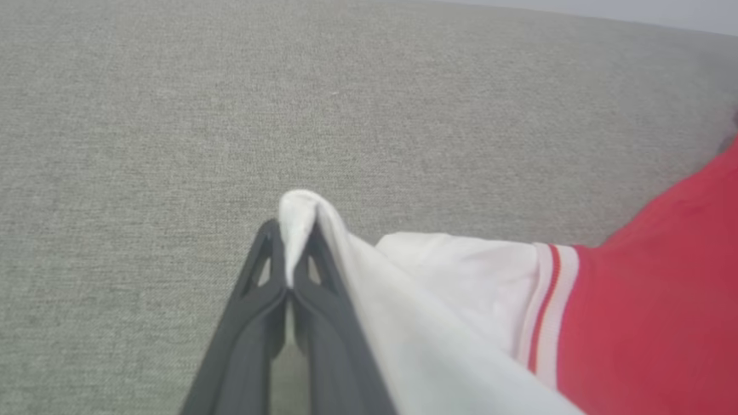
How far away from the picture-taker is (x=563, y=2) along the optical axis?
0.616m

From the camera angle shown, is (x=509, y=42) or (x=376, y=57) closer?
(x=376, y=57)

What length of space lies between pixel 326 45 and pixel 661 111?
0.229m

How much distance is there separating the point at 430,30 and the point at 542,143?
0.480 ft

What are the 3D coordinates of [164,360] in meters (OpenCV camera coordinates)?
(-0.069, 0.052, 0.133)

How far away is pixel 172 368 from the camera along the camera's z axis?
0.132 metres

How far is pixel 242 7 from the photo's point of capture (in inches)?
12.61

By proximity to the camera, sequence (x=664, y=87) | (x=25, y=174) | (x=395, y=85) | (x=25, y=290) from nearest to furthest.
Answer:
(x=25, y=290) < (x=25, y=174) < (x=395, y=85) < (x=664, y=87)

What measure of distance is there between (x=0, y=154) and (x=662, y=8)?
32.31 inches

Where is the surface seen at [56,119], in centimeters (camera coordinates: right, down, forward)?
(-16.0, -4.6, 19.1)

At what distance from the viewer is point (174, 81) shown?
228 mm

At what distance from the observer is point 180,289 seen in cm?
14.9

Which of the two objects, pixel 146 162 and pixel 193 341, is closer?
pixel 193 341

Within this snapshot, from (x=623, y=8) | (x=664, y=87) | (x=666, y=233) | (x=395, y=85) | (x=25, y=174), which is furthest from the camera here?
(x=623, y=8)

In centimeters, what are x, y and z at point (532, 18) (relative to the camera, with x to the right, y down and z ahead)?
(14.6, -17.1, 39.3)

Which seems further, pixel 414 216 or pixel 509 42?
pixel 509 42

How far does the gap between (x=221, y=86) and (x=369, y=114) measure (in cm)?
8.8

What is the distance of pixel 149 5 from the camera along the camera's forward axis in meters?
0.301

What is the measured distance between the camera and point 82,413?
11.7cm

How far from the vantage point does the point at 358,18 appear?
0.337m

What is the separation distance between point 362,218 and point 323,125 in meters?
0.065

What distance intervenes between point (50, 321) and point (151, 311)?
35mm

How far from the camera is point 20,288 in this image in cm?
13.4
